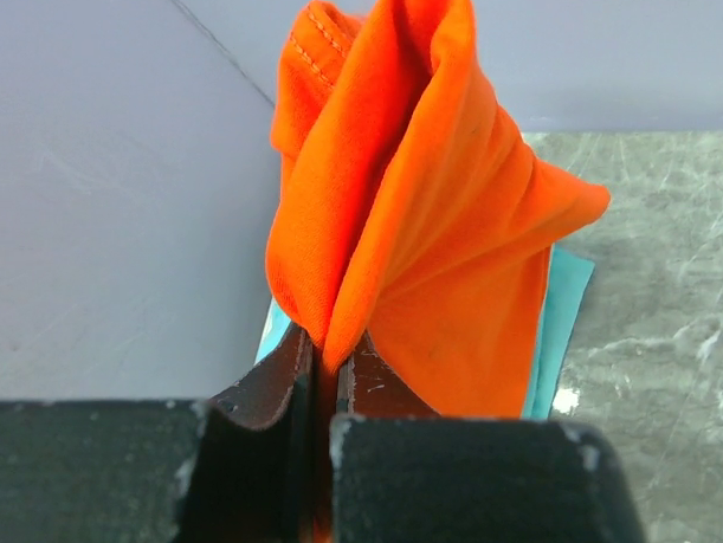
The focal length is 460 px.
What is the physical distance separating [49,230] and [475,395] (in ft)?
0.92

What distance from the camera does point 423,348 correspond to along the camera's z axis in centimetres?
15.7

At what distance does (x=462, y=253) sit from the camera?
5.89 inches

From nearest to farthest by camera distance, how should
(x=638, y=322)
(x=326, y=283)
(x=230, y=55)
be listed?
(x=326, y=283)
(x=638, y=322)
(x=230, y=55)

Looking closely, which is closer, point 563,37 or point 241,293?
point 563,37

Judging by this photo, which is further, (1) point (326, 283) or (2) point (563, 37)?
(2) point (563, 37)

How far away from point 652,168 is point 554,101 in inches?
3.41

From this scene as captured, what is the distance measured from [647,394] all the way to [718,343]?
0.175 ft

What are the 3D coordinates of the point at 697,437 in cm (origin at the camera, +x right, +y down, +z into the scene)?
(20.7, 10.2, 28.6)

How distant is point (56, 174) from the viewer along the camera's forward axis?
291mm

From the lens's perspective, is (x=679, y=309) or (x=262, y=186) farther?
(x=262, y=186)

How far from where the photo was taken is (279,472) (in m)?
0.05

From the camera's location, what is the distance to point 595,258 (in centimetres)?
33.7

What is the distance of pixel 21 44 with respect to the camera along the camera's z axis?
0.27m

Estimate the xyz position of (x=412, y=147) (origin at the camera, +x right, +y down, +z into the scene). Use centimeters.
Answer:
(1.2, -2.9, 11.0)

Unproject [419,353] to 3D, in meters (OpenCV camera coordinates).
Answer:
(0.019, 0.027, 0.157)

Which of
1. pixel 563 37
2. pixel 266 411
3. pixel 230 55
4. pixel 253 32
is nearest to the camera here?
pixel 266 411

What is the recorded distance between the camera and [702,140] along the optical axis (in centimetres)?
32.9

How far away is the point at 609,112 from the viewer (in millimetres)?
350

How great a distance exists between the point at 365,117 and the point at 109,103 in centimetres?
28.1

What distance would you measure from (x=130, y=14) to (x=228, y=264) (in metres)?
0.21

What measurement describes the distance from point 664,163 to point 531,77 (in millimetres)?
115

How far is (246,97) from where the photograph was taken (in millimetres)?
436
